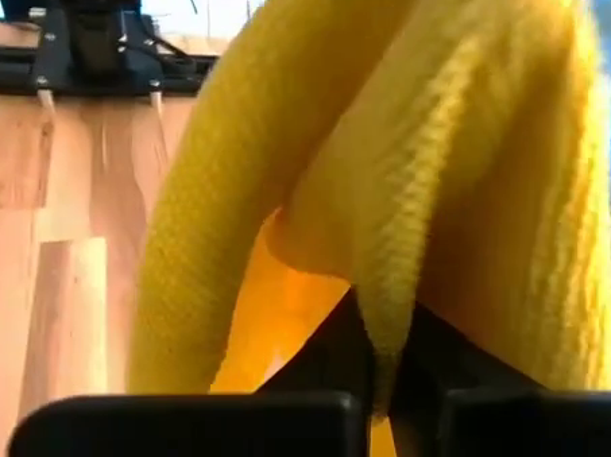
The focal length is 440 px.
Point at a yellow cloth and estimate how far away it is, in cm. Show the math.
Location: (390, 169)
Opposite edges: (162, 193), (607, 193)
Size in pixels = 607 - 162 = 445 px
Real size ~ 8.4 cm
Distance from the camera = focal length * real size / size in pixels = 440 * 8.4 / 445 = 8.3 cm
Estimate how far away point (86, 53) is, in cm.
45.2
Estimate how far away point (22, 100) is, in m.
0.451
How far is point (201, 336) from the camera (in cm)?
9.4
